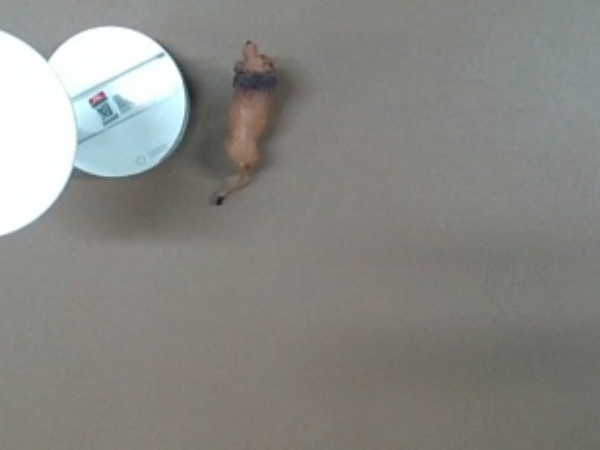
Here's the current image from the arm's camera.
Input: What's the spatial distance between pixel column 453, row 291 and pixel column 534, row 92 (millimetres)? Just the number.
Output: 180
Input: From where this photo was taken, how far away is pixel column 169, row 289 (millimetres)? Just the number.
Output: 641
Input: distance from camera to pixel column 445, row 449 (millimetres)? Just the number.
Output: 672
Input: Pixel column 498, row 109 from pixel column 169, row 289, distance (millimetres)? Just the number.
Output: 315
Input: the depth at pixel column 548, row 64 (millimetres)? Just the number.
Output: 642
